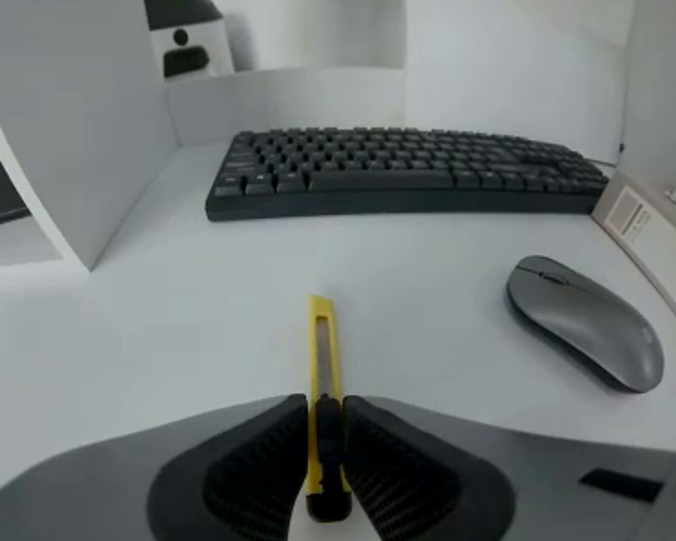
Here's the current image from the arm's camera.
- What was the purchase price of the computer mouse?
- The photo cannot show its price.
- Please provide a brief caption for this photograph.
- Gripper and yellow cutter at a desk
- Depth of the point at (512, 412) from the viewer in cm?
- 11.1 centimetres
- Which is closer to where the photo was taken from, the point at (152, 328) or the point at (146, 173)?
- the point at (152, 328)
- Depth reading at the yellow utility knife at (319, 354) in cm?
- 12.6 centimetres
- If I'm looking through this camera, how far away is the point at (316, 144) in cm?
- 23.9 centimetres
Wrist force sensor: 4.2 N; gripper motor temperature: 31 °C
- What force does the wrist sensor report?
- 4.2 N
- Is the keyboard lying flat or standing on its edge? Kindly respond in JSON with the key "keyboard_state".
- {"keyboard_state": "lying flat"}
